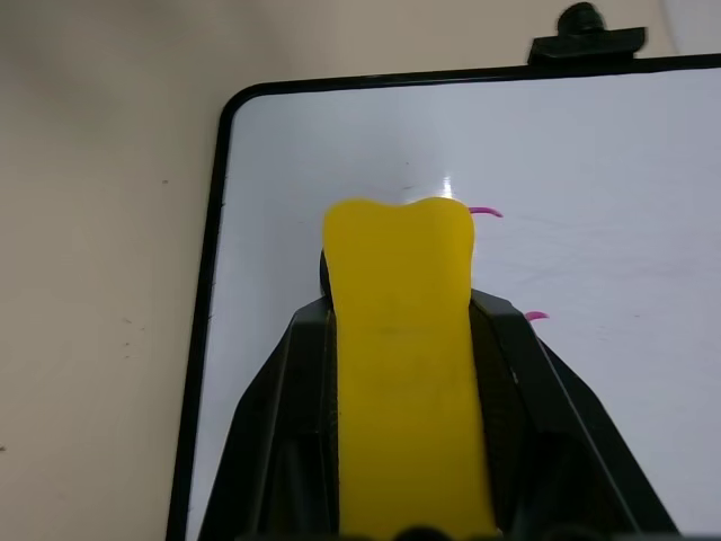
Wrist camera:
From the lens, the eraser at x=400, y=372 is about 0.080 m away.
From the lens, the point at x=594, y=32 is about 0.137 m away.
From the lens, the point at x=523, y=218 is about 0.125 m away.
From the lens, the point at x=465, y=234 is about 0.093 m away.
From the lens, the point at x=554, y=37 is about 0.141 m away.
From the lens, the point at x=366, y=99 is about 0.143 m away.
